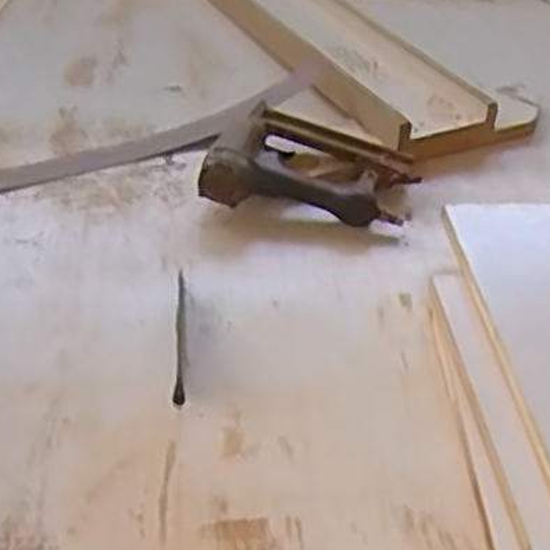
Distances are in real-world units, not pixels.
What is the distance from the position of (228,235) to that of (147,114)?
24.8cm

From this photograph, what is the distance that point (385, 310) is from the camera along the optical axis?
845mm

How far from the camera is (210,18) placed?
1272 millimetres

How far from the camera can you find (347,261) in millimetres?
910

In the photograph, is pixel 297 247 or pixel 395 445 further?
pixel 297 247

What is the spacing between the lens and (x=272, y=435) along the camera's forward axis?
72.3 centimetres

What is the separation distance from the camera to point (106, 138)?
1050 mm

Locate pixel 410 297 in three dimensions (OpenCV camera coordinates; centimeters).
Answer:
(13.9, 2.4, 86.0)

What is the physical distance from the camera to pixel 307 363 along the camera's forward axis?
0.780 m

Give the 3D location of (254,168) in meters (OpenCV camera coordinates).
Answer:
(-0.021, -0.114, 0.903)

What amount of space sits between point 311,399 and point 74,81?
61.8 cm

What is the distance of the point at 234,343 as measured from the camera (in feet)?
2.623

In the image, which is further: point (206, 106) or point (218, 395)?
point (206, 106)

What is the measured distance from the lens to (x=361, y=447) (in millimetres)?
715

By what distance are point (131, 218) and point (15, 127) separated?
0.230m

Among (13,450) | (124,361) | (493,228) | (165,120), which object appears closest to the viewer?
(13,450)

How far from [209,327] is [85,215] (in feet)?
0.721

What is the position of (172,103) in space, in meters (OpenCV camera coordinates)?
(-0.133, -0.224, 1.106)

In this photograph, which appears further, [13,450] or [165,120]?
[165,120]

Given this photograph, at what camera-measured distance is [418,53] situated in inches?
47.32

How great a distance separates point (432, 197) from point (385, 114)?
0.440 ft

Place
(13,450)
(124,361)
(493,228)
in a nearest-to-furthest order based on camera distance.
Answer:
(13,450) → (124,361) → (493,228)

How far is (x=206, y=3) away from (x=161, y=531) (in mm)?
915
